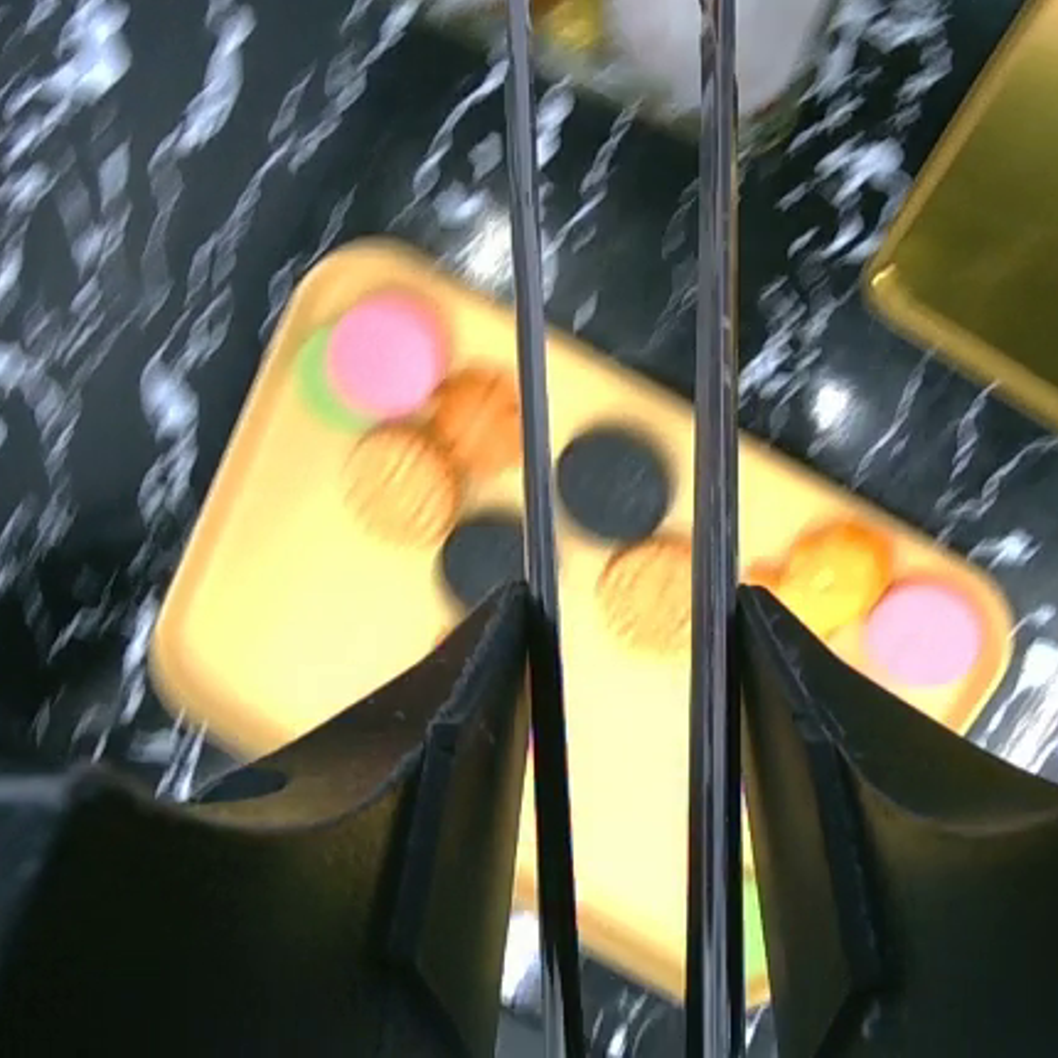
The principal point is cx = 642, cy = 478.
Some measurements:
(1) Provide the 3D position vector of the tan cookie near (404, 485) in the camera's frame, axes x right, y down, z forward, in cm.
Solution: (-9.3, 0.3, 37.6)
